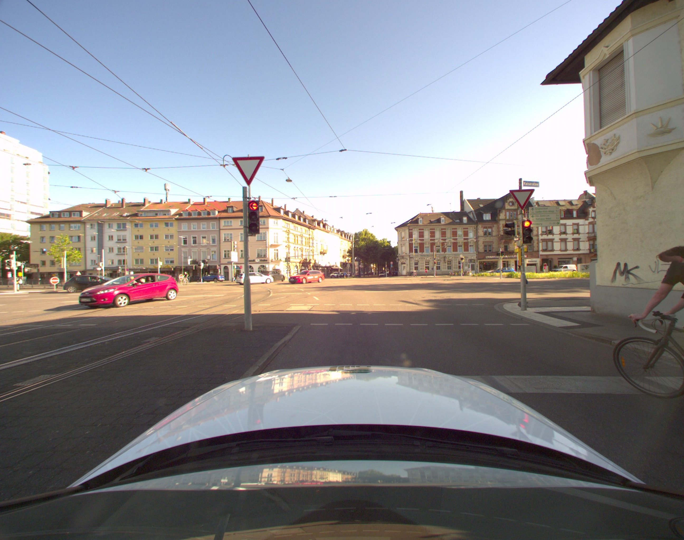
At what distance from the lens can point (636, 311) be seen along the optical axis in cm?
299

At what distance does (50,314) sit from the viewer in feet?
30.9

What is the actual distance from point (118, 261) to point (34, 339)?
70926 mm

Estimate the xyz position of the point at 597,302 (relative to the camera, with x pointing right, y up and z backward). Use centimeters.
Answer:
(733, -99, -750)

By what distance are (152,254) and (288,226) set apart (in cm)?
3130

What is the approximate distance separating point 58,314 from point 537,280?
33674 millimetres

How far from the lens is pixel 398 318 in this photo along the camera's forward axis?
307 inches

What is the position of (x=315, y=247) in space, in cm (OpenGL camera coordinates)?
(-946, 625, -7736)

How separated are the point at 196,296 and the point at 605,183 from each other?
18511 mm

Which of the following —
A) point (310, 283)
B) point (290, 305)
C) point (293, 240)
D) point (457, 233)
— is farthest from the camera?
point (293, 240)

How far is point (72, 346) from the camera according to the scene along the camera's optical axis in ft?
16.9

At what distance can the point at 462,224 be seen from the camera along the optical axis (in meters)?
56.7

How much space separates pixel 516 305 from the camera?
9.88 metres

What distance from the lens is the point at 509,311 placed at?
891cm

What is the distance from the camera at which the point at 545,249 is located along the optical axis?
57372mm

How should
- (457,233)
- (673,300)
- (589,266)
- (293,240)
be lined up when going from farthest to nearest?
(293,240), (457,233), (589,266), (673,300)

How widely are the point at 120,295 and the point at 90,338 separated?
7.01m

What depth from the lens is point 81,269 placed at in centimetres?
5865

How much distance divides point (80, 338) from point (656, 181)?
538 inches

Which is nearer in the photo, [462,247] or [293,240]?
[462,247]

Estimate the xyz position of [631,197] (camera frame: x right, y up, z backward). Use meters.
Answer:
(7.32, 1.81, -6.57)

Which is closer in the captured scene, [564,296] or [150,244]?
[564,296]

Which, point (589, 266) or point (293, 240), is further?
point (293, 240)
